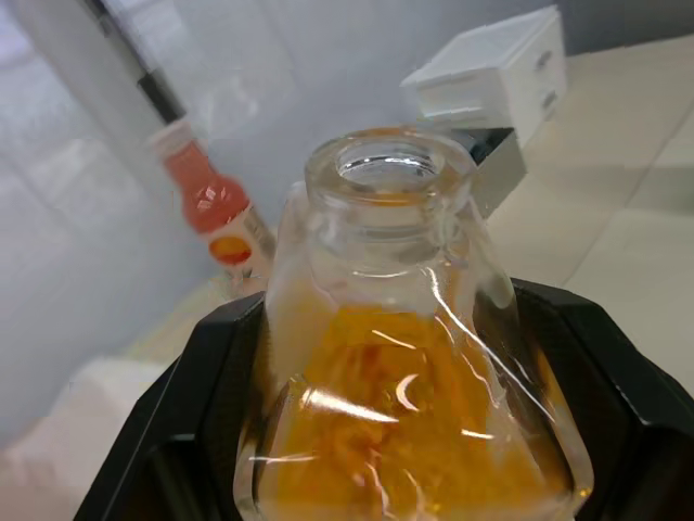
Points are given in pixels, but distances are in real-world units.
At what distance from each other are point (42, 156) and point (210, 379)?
56.4 centimetres

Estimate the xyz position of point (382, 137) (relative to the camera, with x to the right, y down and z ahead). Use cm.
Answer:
(0.9, -3.0, 10.6)

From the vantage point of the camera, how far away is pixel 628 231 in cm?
32.6

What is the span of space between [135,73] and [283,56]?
0.754 feet

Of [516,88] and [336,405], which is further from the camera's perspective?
[516,88]

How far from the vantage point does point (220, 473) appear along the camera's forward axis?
6.5cm

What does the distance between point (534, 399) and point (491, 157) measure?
1.184 feet

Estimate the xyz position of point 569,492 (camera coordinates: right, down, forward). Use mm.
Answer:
(34, 36, 65)

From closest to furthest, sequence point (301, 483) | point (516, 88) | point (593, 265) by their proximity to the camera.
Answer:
point (301, 483)
point (593, 265)
point (516, 88)

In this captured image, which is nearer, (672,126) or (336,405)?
(336,405)

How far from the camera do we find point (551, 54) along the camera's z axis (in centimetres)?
49.0

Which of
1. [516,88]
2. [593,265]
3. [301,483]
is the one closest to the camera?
[301,483]

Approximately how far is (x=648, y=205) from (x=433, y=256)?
1.118ft

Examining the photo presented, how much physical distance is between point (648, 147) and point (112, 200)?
607 millimetres

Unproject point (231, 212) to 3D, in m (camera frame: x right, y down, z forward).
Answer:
(-0.101, -0.039, 0.373)

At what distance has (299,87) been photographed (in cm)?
69.0

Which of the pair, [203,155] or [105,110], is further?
[105,110]

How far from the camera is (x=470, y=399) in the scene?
0.071 metres

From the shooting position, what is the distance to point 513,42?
461mm

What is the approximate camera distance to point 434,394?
0.237ft

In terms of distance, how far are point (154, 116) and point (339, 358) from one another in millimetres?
581

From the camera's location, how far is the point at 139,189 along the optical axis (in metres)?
0.565

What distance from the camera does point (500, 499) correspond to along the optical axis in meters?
0.064
